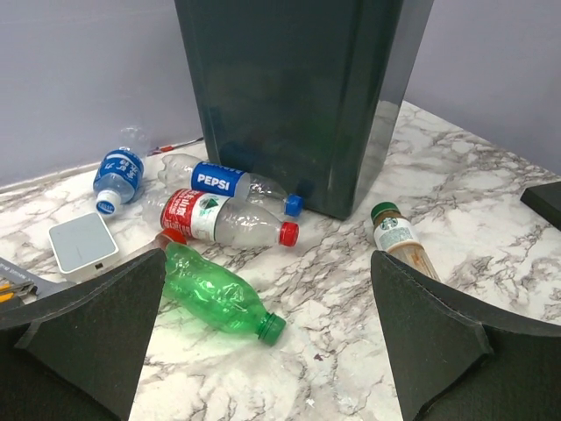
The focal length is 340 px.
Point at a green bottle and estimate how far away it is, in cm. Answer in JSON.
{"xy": [215, 294], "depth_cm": 35.7}
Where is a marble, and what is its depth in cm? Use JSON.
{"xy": [457, 184], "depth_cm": 60.3}
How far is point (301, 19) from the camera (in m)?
0.351
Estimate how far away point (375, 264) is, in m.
0.143
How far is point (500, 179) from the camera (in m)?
0.619
